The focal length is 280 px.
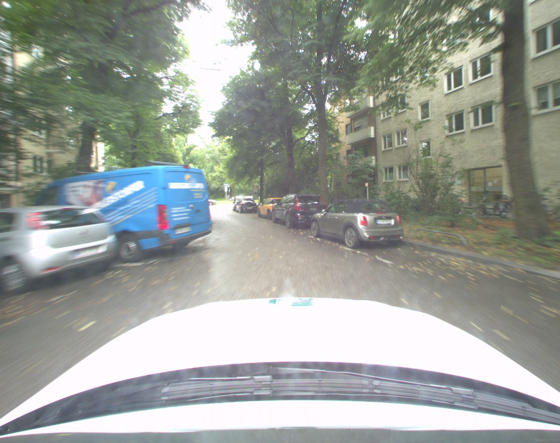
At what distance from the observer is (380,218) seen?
8.04 meters

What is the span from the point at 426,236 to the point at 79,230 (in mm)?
8957

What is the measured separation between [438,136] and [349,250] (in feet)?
50.3

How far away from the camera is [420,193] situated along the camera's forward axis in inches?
558

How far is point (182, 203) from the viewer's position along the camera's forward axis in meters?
6.94

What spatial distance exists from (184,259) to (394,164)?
20.9 meters

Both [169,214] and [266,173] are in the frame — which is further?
[266,173]

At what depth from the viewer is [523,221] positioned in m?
6.64

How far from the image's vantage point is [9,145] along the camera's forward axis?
8114mm

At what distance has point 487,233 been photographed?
8192 millimetres

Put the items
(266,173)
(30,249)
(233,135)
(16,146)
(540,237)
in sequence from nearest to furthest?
(30,249) → (540,237) → (16,146) → (233,135) → (266,173)

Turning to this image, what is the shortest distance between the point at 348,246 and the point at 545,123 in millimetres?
12730

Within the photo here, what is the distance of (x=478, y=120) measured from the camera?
1602 centimetres

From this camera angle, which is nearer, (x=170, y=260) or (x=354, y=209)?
(x=170, y=260)

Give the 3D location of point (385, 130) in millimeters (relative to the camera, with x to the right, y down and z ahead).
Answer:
(9391, -7925, 23578)

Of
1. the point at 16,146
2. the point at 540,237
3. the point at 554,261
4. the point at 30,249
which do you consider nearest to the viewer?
the point at 30,249

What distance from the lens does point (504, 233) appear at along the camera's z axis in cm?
706

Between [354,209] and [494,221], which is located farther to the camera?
[494,221]

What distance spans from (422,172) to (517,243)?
8.02 m

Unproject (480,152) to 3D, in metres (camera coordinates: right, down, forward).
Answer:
(11.89, -4.03, 15.73)

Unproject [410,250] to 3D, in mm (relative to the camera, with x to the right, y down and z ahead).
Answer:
(3622, 765, 7690)

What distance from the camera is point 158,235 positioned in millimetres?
6606

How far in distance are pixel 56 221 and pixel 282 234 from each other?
7.28m
